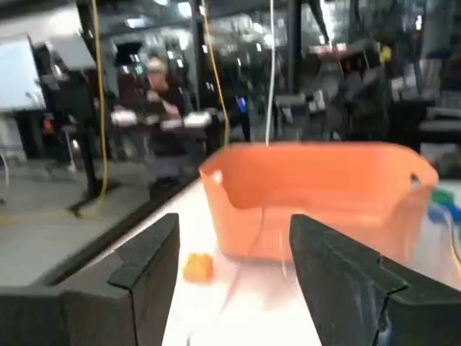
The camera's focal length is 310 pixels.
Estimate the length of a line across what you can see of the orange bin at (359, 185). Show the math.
True size ≈ 25.1 cm
Edge pixels: (207, 199), (428, 203)
Apparent size = sqrt((428 - 207)^2 + (203 - 199)^2) = 221 px
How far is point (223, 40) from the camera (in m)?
3.219
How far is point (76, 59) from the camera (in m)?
2.265
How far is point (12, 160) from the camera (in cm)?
440.1
